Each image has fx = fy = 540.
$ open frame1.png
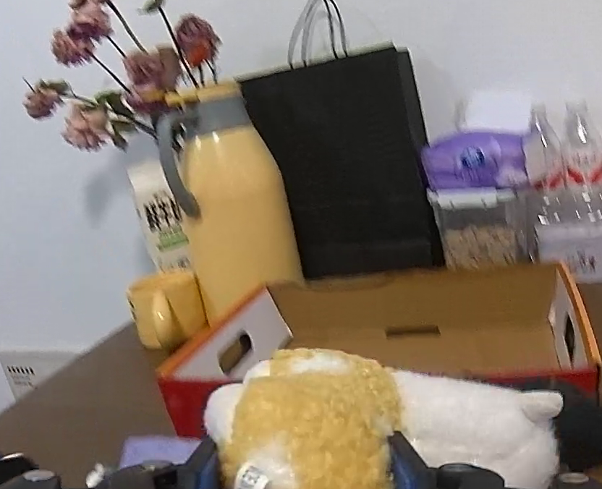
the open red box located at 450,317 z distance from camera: 21.4 inches.
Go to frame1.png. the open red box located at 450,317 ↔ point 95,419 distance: 15.2 inches.
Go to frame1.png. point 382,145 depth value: 27.4 inches.
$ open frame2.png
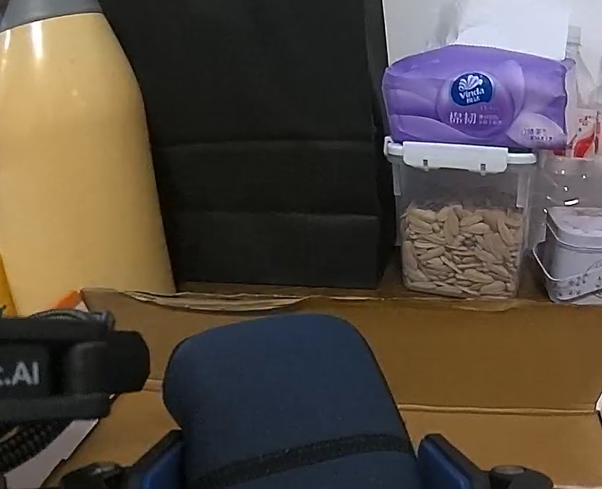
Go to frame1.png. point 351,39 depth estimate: 30.8 inches.
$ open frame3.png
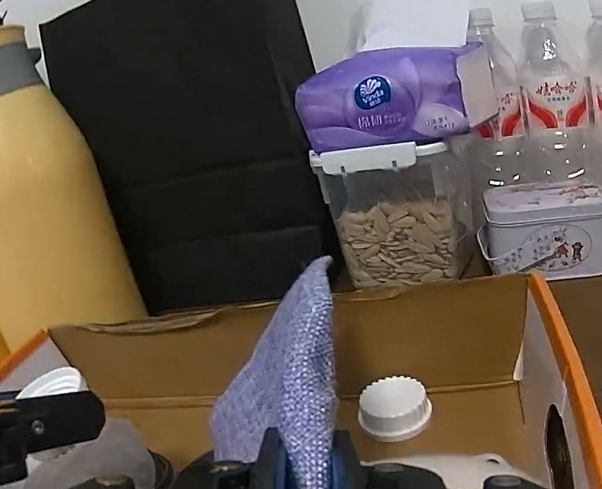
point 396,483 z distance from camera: 3.5 inches.
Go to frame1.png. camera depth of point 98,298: 44.2 inches.
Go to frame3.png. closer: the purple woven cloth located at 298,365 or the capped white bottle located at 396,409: The purple woven cloth.
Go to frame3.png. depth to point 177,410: 13.4 inches.
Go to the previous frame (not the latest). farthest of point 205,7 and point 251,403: Point 205,7.
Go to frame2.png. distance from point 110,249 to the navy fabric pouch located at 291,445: 11.7 inches.
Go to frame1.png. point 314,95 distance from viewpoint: 28.4 inches.
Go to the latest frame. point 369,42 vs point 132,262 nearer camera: Point 369,42.
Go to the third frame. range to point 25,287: 15.8 inches.
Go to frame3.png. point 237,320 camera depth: 12.3 inches.
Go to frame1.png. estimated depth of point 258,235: 26.0 inches.
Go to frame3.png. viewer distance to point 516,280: 10.4 inches.
